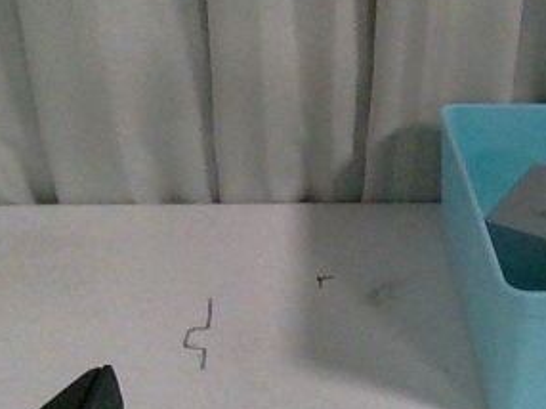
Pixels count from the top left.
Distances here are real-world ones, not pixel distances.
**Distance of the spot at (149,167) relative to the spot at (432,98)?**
~234 mm.

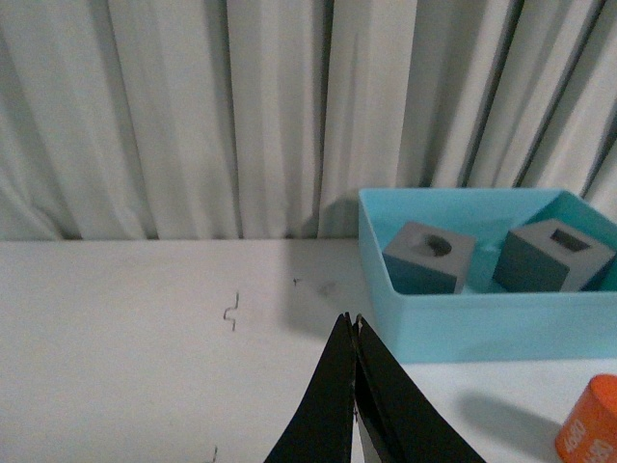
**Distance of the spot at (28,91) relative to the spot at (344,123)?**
~388 mm.

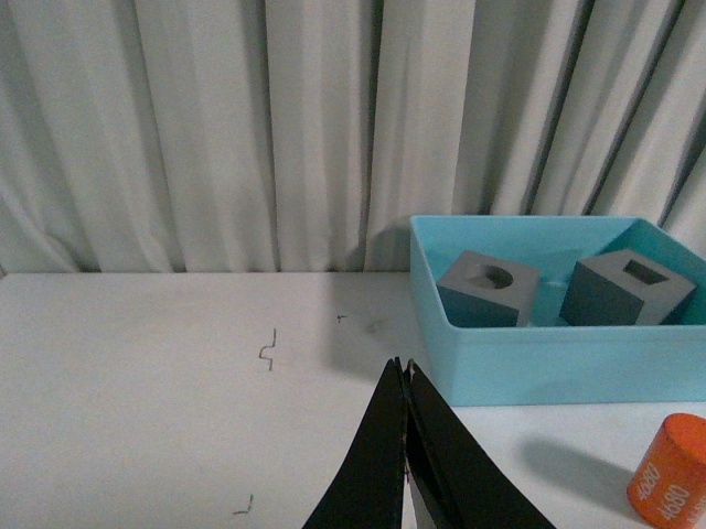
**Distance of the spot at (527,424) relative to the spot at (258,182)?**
~408 mm.

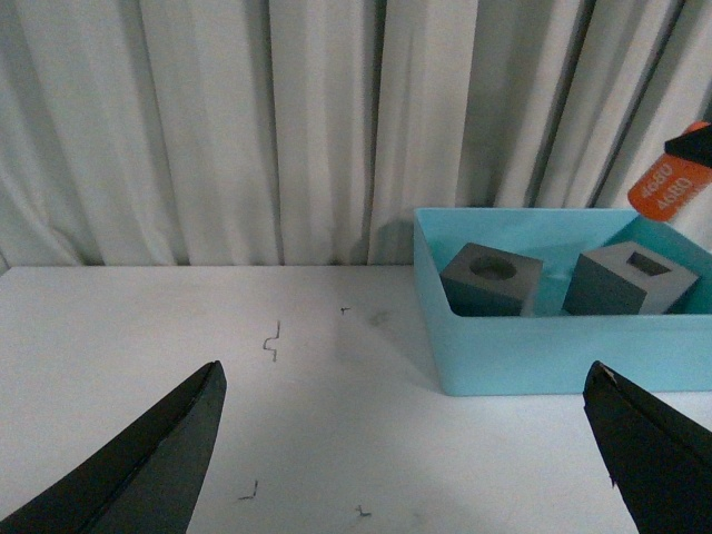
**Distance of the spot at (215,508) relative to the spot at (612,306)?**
~443 mm.

